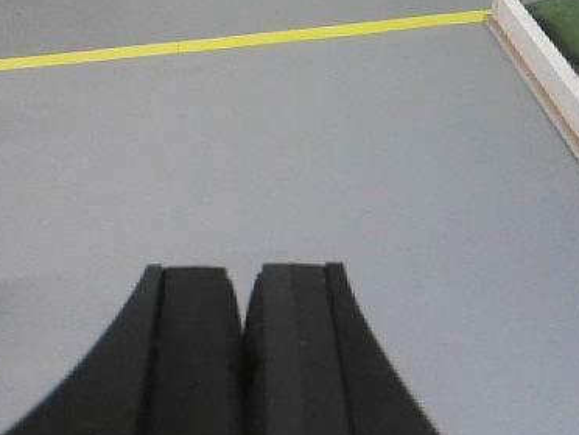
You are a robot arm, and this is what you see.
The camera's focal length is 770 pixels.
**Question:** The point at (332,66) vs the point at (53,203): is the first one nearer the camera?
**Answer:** No

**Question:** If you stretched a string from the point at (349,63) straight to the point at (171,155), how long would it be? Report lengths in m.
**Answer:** About 0.50 m

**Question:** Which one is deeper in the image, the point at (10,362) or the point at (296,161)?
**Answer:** The point at (296,161)

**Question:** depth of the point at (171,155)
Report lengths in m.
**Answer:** About 1.60 m

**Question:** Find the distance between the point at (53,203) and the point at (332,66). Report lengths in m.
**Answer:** About 0.72 m

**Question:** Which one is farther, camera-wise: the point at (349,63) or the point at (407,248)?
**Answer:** The point at (349,63)

